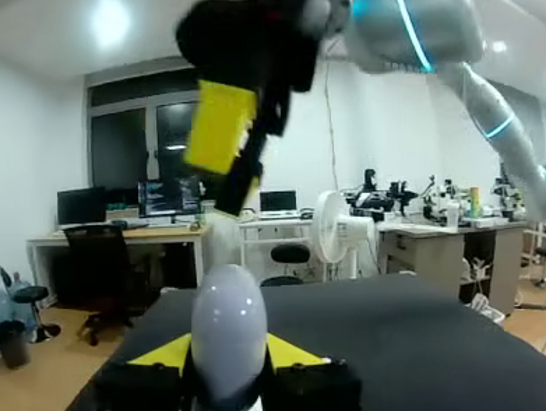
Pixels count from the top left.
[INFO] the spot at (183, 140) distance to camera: 2.97 meters
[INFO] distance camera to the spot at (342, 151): 2.89 meters
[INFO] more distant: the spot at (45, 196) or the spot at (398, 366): the spot at (45, 196)
